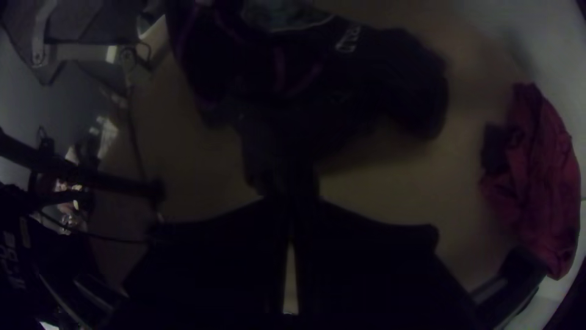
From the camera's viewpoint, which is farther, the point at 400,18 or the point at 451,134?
the point at 400,18

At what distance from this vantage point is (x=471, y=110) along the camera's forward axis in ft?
0.792

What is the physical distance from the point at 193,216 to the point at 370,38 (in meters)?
0.392

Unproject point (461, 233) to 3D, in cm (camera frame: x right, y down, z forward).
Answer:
(23.1, 12.8, 19.7)

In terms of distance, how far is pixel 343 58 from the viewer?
11.17 inches

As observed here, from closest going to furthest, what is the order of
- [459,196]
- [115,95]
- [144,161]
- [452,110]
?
[459,196]
[452,110]
[144,161]
[115,95]

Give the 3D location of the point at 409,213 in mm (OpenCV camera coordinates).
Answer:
(148, 94, 228)

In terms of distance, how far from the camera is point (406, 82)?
0.238 meters

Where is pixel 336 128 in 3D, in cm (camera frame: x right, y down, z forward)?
(5.2, -1.4, 25.0)

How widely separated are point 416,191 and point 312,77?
0.216 meters

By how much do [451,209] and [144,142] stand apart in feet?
1.885

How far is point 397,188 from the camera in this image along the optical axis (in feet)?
0.796

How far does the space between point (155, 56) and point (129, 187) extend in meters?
0.415

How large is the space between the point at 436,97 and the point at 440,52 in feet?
0.448

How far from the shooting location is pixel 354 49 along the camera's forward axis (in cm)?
28.1

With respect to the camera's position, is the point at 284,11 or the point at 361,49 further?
the point at 284,11

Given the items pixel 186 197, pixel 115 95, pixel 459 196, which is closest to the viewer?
pixel 459 196

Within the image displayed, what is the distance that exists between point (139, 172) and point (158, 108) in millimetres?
149

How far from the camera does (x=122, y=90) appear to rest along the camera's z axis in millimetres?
475

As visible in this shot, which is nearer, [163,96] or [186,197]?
[186,197]

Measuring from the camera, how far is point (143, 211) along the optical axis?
323mm

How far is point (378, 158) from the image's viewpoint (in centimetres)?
26.1

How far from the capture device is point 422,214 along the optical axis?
22.3 cm
